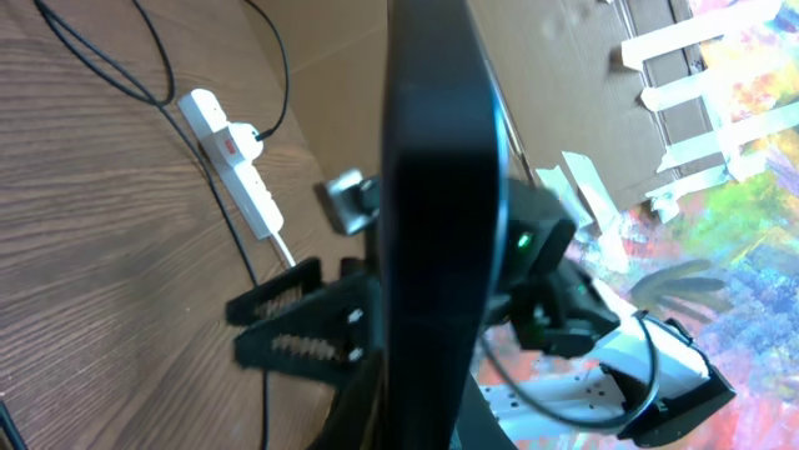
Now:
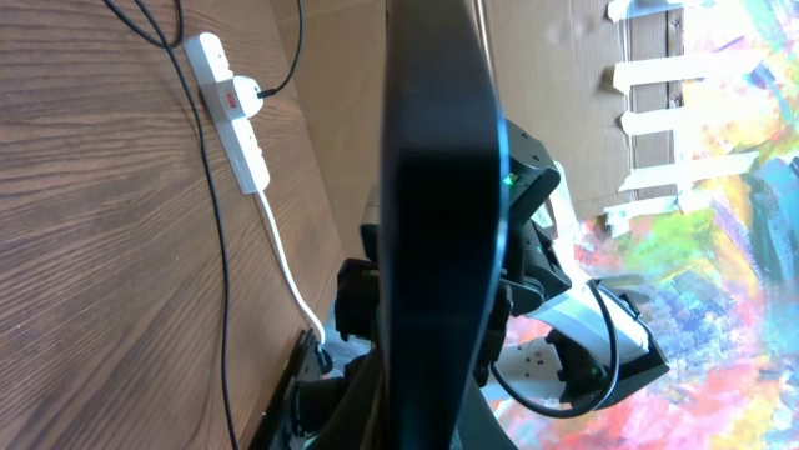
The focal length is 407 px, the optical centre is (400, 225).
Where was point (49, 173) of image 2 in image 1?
[35, 233]
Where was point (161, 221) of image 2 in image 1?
[167, 273]
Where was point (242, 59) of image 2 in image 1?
[243, 113]
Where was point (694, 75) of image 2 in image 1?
[711, 35]
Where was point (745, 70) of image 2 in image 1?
[767, 17]
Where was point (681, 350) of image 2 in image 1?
[778, 337]
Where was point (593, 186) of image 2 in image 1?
[628, 173]
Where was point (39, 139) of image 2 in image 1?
[23, 201]
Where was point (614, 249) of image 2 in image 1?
[668, 235]
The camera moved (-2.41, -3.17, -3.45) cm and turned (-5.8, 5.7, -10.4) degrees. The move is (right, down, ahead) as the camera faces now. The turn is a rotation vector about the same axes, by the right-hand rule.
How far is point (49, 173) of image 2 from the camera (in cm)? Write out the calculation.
Match in image 1: (35, 233)
Lens distortion: small
Without the rotation = (35, 233) rotated by (5.8, -5.7, 10.4) degrees = (-41, 113)
Shift in x = -41 - 49 = -90 px
Pixels from centre = -41 - 400 = -441 px
Depth = (focal length · move right - pixels from centre · move ahead) / shift = (407 · (-2.41) - (-441) · (-3.45)) / (-90) = (-980.87 - 1521.45) / (-90) = -2502.32 / (-90) = 27.8 cm
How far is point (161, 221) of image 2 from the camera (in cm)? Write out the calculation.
Match in image 1: (167, 273)
Lens distortion: small
Without the rotation = (167, 273) rotated by (5.8, -5.7, 10.4) degrees = (109, 184)
Shift in x = 109 - 161 = -52 px
Pixels from centre = 109 - 400 = -291 px
Depth = (focal length · move right - pixels from centre · move ahead) / shift = (407 · (-2.41) - (-291) · (-3.45)) / (-52) = (-980.87 - 1003.95) / (-52) = -1984.82 / (-52) = 38.2 cm
